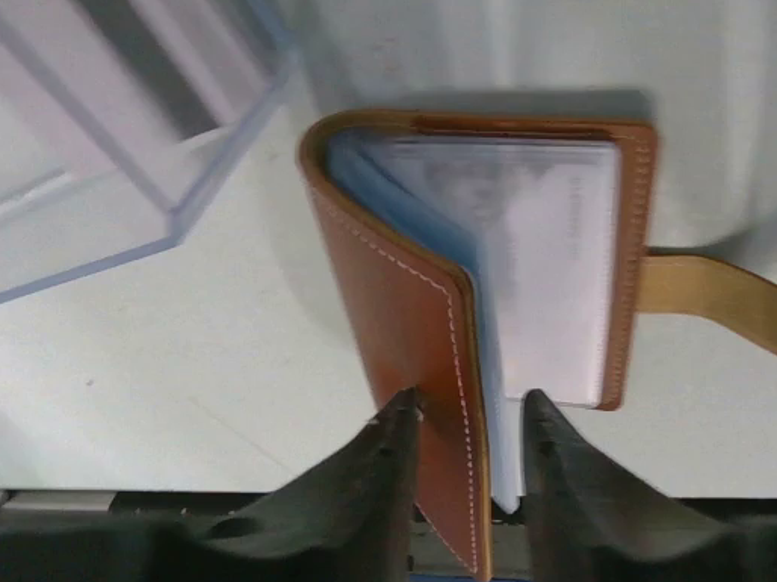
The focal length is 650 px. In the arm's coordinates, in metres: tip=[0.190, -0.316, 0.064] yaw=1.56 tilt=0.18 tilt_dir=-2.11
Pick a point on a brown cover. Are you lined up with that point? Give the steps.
Brown cover: pixel (405, 289)
Where the gripper would land: (467, 404)
Offset right in the picture ≈ -0.012 m
Offset up in the picture ≈ 0.032 m
Picture right, in the arm's axes = (cos(yaw), sin(yaw)) = (cos(1.56), sin(1.56)) = (0.011, 1.000)
Picture up, in the arm's axes = (-sin(yaw), cos(yaw)) = (-1.000, 0.011)
Move = offset right · picture right + offset up · picture up = -0.012 · (0.011, 1.000) + 0.032 · (-1.000, 0.011) = (-0.032, -0.012) m
Target = tip + move = (0.190, -0.316) + (-0.032, -0.012) = (0.158, -0.328) m
Distance to move = √((-0.032)² + (-0.012)²) = 0.034 m
Lined up (within 0.02 m)? 0.034 ≥ 0.02, so no
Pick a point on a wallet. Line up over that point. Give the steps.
Wallet: pixel (481, 210)
Where the gripper would land: (467, 404)
Offset right in the picture ≈ -0.004 m
Offset up in the picture ≈ 0.017 m
Picture right, in the arm's axes = (cos(yaw), sin(yaw)) = (cos(1.56), sin(1.56)) = (0.011, 1.000)
Picture up, in the arm's axes = (-sin(yaw), cos(yaw)) = (-1.000, 0.011)
Move = offset right · picture right + offset up · picture up = -0.004 · (0.011, 1.000) + 0.017 · (-1.000, 0.011) = (-0.017, -0.004) m
Target = tip + move = (0.190, -0.316) + (-0.017, -0.004) = (0.173, -0.320) m
Distance to move = √((-0.017)² + (-0.004)²) = 0.017 m
Lined up already (within 0.02 m)? 0.017 < 0.02, so yes
